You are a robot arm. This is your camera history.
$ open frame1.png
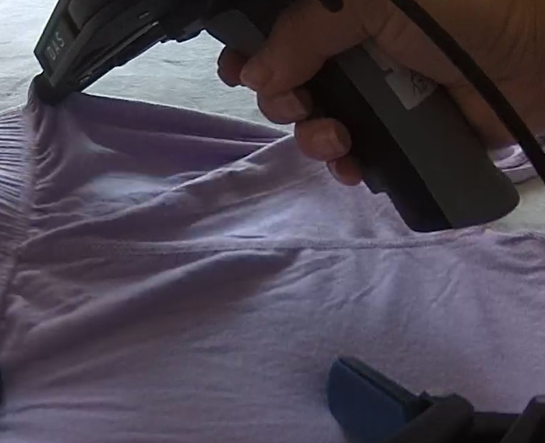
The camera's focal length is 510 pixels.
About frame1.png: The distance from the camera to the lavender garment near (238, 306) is 174 millimeters.
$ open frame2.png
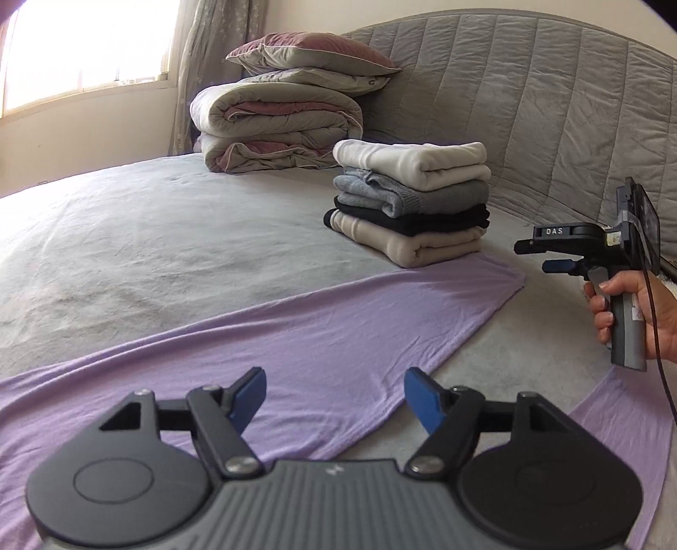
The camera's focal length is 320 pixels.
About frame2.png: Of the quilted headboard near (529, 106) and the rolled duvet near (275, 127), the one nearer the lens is the quilted headboard.
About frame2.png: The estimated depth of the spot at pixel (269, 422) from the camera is 179 millimeters.
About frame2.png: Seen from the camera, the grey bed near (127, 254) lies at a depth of 346 millimeters.
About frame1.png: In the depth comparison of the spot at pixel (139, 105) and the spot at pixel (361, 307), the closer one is the spot at pixel (361, 307).
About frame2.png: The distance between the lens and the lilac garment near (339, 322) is 276 millimeters.
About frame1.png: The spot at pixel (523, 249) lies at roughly 227 millimeters from the camera.
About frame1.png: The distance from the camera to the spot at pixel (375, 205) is 239 millimeters.
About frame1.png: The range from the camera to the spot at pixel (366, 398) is 121 millimeters.
